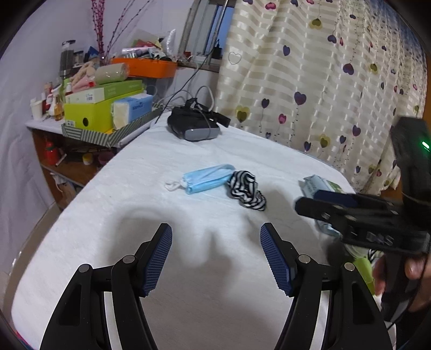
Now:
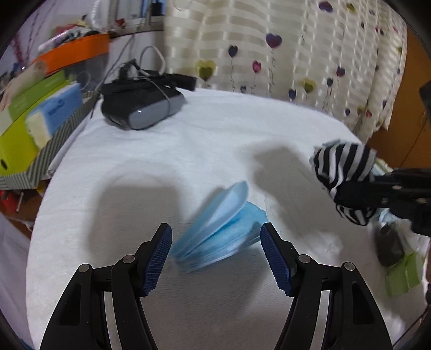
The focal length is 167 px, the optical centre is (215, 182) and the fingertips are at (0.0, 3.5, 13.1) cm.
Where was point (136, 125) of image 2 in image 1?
[187, 137]
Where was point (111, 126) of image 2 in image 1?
[170, 133]
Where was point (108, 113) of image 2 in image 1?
[172, 124]
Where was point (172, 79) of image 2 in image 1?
[215, 116]
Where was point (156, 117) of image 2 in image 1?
[200, 137]
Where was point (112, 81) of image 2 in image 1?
[180, 106]
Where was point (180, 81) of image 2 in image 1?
[220, 118]
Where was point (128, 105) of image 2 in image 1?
[186, 124]
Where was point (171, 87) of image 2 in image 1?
[214, 121]
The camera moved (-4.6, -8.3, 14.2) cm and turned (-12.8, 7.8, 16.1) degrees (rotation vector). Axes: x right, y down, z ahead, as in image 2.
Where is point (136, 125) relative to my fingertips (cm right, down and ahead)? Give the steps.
Same point in image 1: (187, 137)
Lens distortion: too large to triangulate
Depth by eye ≈ 21.3 cm
Right of the camera ≈ -11.6 cm
Down from the camera ≈ -8.4 cm
From the fingertips = (right, down, depth) - fingertips = (-11.6, -8.4, 21.3) - (0.0, 3.5, 13.1) = (-11.6, -11.9, 8.2) cm
Is that point where the fingertips would close? no
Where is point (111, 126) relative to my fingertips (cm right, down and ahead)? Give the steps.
Same point in image 1: (170, 133)
Lens distortion: too large to triangulate
Depth by eye ≈ 23.5 cm
Right of the camera ≈ -18.0 cm
Down from the camera ≈ -9.7 cm
From the fingertips = (right, down, depth) - fingertips = (-18.0, -9.7, 23.5) - (0.0, 3.5, 13.1) = (-18.0, -13.2, 10.4) cm
Is that point where the fingertips would close? no
